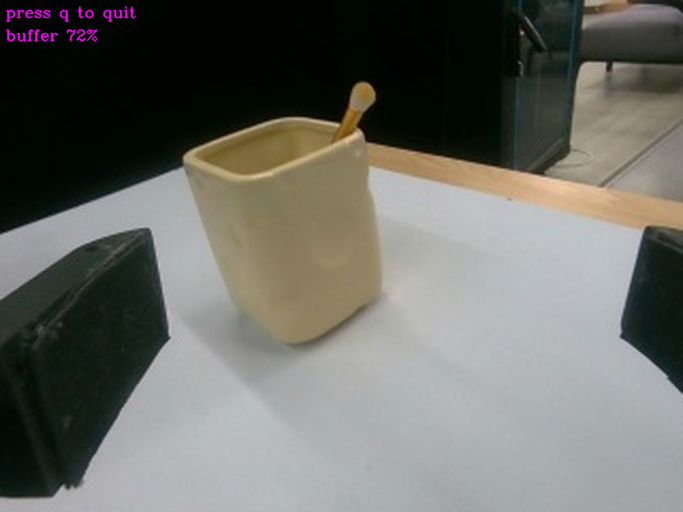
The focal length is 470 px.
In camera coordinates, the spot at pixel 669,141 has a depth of 86 inches.
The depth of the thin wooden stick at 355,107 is 10 inches.
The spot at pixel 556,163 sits 84 inches from the camera.
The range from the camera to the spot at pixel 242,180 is 9 inches.
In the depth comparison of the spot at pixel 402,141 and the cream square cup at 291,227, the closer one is the cream square cup at 291,227.
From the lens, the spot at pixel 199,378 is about 11 inches away.
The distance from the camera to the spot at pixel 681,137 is 87 inches.
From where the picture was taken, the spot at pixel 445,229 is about 15 inches away.
